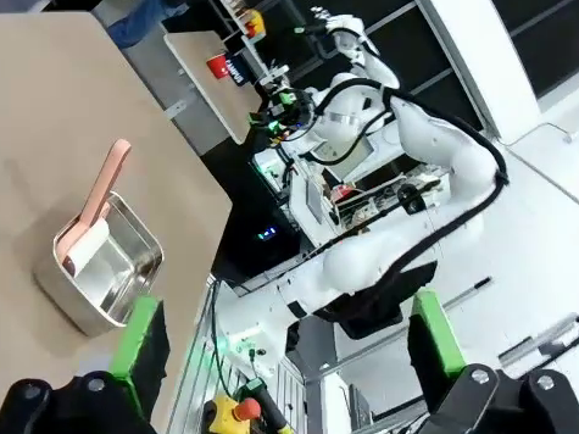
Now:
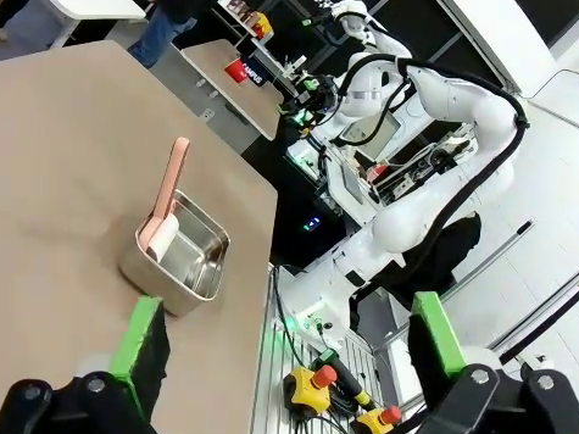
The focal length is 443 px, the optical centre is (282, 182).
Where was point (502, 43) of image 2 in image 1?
[492, 86]
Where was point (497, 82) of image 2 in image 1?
[478, 124]
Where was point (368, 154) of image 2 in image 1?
[336, 173]
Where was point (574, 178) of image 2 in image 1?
[539, 234]
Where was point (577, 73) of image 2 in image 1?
[560, 129]
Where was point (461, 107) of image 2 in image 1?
[441, 151]
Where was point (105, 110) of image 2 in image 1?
[61, 88]
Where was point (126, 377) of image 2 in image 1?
on the gripper
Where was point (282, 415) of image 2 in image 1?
out of view
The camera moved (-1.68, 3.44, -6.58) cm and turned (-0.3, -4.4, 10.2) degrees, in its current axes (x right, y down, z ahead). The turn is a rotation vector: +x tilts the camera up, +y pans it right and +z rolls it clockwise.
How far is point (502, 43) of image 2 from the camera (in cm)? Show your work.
Same point in image 1: (492, 86)
Lens distortion: too large to triangulate
Depth: about 405.3 cm
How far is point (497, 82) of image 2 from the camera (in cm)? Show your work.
Same point in image 1: (478, 124)
Lens distortion: too large to triangulate
Depth: about 440.9 cm
